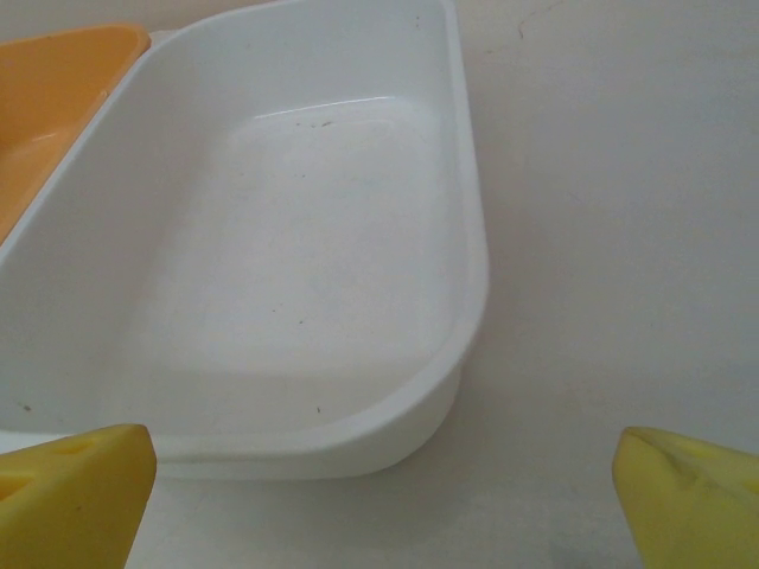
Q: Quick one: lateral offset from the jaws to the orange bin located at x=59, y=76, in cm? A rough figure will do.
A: left: 21 cm
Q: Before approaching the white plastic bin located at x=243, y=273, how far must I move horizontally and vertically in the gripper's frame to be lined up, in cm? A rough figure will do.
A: left: 7 cm and down: 2 cm
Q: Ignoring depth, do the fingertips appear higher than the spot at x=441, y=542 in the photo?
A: yes
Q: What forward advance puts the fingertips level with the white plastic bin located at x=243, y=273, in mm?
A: 128 mm
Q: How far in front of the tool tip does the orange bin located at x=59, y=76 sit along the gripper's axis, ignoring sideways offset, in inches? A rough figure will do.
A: 10 in
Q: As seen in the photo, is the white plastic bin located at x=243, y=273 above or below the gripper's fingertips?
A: above
